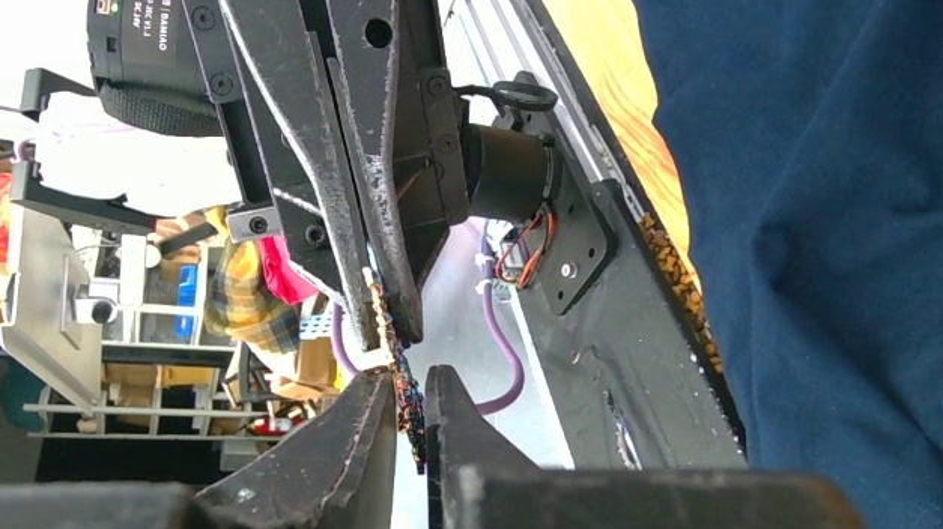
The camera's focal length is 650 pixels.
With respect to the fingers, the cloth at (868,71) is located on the right.
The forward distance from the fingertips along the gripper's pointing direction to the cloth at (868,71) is 0.123 m.
